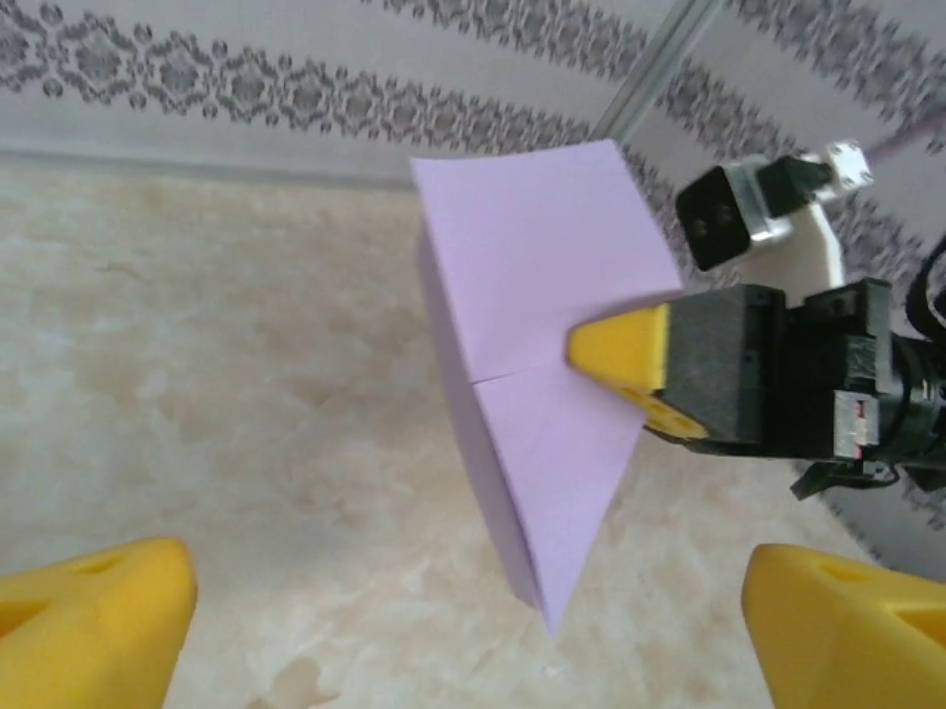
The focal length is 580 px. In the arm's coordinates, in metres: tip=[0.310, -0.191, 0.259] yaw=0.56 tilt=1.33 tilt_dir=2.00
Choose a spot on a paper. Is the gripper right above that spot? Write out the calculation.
Paper: at (543, 244)
Where the gripper would land: below the image
Gap right in the image: about 0.043 m
Gap up in the image: about 0.162 m
Image right, in the arm's axes = (cos(yaw), sin(yaw)) = (cos(0.56), sin(0.56)) = (0.847, 0.531)
Image up, in the arm's axes = (-sin(yaw), cos(yaw)) = (-0.531, 0.847)
Move = gap right * image right + gap up * image up = 0.043 * (0.847, 0.531) + 0.162 * (-0.531, 0.847) = (-0.050, 0.160) m
New position = tip + move = (0.310, -0.191) + (-0.050, 0.160) = (0.260, -0.031) m
Length of the move = sqrt((-0.050)^2 + 0.160^2) = 0.168 m
Lined up (within 0.02 m)? 0.168 >= 0.02, so no
